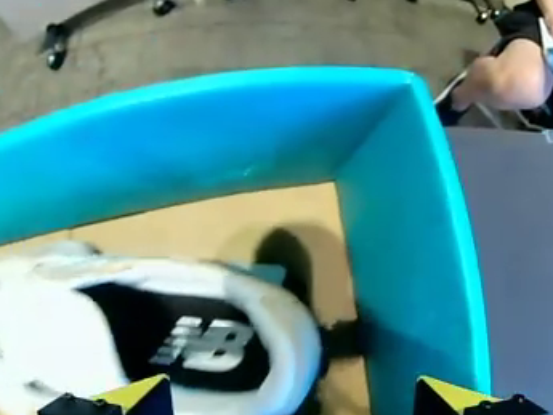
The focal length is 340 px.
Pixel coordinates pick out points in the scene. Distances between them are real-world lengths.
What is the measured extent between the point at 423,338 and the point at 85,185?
0.195 meters

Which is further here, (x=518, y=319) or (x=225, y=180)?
(x=518, y=319)

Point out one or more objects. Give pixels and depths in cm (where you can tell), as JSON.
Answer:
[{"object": "shoebox", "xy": [401, 234], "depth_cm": 15.8}, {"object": "shoes", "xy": [66, 322]}]

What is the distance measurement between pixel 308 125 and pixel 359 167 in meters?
0.057

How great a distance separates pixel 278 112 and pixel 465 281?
10.2 cm

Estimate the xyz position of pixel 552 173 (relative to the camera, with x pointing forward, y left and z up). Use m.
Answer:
(0.296, -0.317, 0.054)

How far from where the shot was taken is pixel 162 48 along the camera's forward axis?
3.877 ft

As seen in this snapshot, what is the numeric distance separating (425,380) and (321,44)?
1.370m

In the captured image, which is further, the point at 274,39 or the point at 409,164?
the point at 274,39

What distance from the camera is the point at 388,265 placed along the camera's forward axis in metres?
0.177

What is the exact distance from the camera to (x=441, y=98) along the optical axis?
1.157 metres

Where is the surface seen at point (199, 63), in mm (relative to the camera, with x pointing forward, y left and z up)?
(1175, 291, 552)

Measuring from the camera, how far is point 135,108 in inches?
4.55

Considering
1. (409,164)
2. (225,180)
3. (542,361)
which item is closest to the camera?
(409,164)

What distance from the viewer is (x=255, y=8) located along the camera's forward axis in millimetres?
1266

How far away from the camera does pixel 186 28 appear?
3.983 feet

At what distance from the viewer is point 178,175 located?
7.46 inches

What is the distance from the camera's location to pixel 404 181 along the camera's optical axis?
0.148 meters
